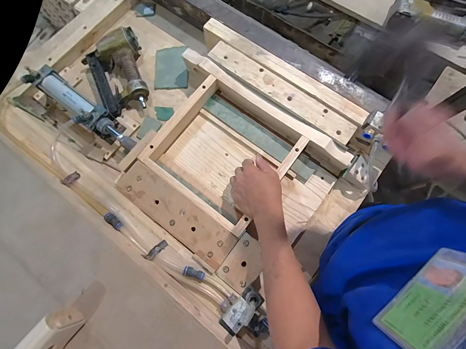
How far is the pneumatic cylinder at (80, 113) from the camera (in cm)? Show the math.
Edges: (26, 67), (132, 148)
Real span ≈ 33.4 cm
Span in pixels = √((132 − 26)² + (148 − 67)²) = 133 px
Focal length ≈ 240 px
Depth = focal length × real span / span in pixels = 240 × 33.4 / 133 = 60.3 cm
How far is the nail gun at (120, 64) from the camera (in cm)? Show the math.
Edges: (113, 29), (145, 108)
Real span ≈ 22.7 cm
Span in pixels = √((145 − 113)² + (108 − 29)²) = 85 px
Depth = focal length × real span / span in pixels = 240 × 22.7 / 85 = 64.1 cm
